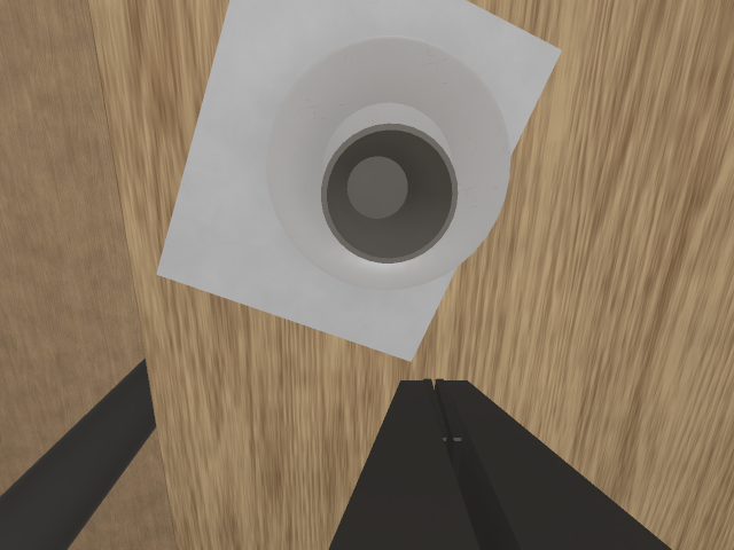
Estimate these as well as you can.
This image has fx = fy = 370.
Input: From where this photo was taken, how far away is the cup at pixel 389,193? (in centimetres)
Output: 27.1 centimetres
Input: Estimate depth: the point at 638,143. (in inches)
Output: 11.0 inches
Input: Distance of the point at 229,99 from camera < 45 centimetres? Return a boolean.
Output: true
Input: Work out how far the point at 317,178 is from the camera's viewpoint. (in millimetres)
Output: 267 millimetres
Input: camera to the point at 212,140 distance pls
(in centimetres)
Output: 26.2 centimetres
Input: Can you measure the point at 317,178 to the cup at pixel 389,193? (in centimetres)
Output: 5.3 centimetres
